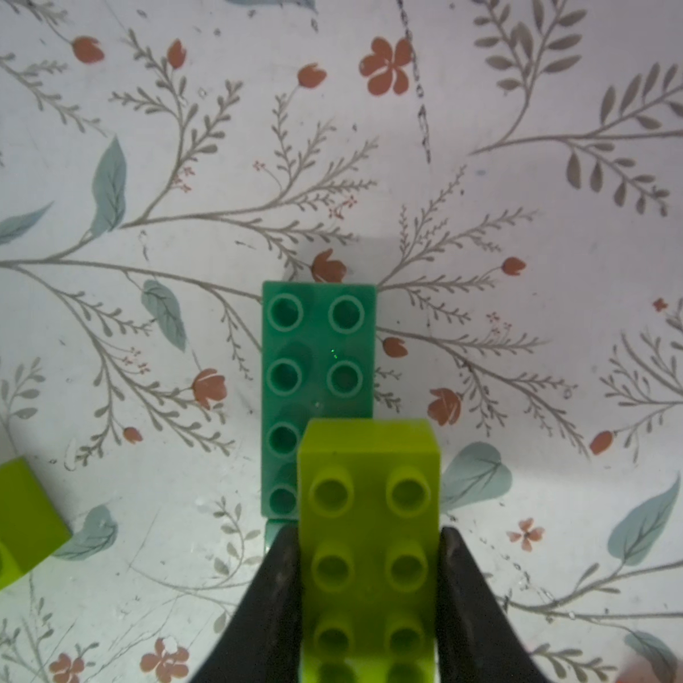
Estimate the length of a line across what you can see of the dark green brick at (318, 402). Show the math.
Physical size ≈ 3.0 cm
Edges: (262, 402), (373, 403)
Size in the image = sqrt((373 - 262)^2 + (403 - 402)^2) = 111 px
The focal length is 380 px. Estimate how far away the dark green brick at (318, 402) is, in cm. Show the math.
Depth = focal length * physical size / size in the image = 380 * 3.0 / 111 = 10.3 cm
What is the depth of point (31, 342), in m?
0.13
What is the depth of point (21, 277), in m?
0.12
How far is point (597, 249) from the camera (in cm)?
12.0
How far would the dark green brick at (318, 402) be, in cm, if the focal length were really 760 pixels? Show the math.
Depth = focal length * physical size / size in the image = 760 * 3.0 / 111 = 20.5 cm
